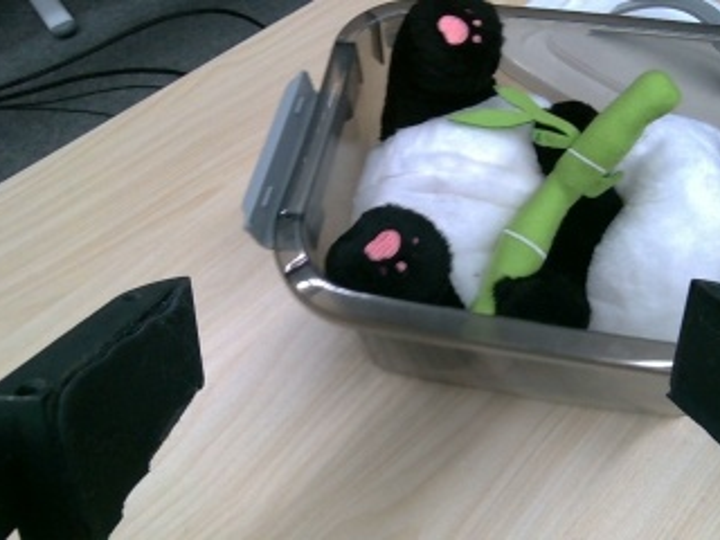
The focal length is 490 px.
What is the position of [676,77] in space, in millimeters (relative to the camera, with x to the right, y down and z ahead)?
(152, -93, 224)

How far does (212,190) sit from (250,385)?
146mm

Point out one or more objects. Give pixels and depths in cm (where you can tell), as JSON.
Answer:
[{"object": "plush panda", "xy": [592, 214], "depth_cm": 20.5}, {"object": "clear plastic box", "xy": [478, 338]}, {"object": "green bamboo stalk", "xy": [572, 185], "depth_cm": 18.5}]

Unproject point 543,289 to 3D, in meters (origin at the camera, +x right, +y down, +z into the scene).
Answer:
(0.072, 0.008, 0.187)

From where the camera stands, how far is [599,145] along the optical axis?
17.7cm

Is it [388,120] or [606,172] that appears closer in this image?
[606,172]

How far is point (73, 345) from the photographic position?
69mm

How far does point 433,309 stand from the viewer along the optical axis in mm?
159

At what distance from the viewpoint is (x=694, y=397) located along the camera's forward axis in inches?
3.22

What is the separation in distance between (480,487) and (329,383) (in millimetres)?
98

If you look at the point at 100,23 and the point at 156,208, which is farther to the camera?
the point at 100,23

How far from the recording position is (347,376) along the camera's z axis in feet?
0.922

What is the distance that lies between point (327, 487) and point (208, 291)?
0.140m

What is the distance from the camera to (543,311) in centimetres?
18.7

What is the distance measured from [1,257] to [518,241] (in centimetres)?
33.7

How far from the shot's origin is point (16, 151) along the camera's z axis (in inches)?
49.32

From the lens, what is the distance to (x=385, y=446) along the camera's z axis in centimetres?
26.2

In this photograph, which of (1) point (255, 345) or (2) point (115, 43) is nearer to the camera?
(1) point (255, 345)
